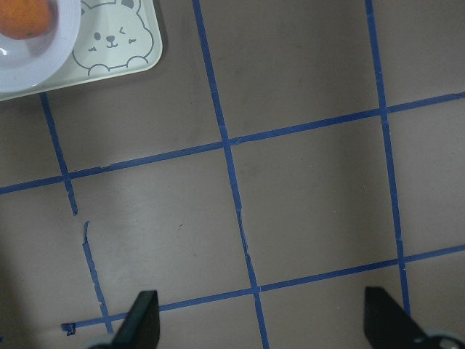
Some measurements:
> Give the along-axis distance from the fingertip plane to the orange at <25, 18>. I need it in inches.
About 10.7 inches.
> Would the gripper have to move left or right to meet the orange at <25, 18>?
Left.
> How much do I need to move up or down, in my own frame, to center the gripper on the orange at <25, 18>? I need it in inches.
8.9 inches up.
